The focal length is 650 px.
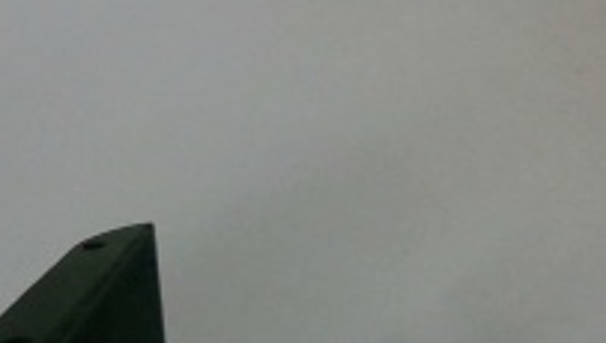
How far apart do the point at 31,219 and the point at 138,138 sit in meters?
0.040

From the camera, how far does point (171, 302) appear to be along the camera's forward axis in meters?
0.178

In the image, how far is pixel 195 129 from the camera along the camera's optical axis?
21.1cm

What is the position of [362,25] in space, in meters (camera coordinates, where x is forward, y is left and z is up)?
(0.234, -0.022, 0.052)

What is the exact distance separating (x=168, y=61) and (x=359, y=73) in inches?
2.62

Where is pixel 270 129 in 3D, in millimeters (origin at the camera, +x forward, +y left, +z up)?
(209, 10, 13)

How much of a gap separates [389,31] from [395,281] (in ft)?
0.319

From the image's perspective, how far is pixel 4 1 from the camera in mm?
257

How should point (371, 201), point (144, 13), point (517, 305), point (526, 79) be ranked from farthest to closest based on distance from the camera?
point (144, 13)
point (526, 79)
point (371, 201)
point (517, 305)

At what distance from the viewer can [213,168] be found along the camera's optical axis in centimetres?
20.2

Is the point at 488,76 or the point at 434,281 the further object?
the point at 488,76

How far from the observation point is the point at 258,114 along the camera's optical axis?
8.41 inches

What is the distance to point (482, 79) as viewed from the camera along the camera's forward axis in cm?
21.5

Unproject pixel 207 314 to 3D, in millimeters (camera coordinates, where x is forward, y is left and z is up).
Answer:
(174, 25, -39)

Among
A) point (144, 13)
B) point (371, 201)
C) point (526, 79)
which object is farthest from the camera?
point (144, 13)

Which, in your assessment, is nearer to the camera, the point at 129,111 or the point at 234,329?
the point at 234,329

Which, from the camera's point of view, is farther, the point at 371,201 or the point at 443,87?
the point at 443,87

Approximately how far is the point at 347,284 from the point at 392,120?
0.059 m

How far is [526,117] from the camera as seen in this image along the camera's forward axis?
20.5 cm

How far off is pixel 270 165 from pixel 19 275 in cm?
7.8

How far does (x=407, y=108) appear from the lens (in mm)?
210

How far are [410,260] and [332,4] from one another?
0.108 metres

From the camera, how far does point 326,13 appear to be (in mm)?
239
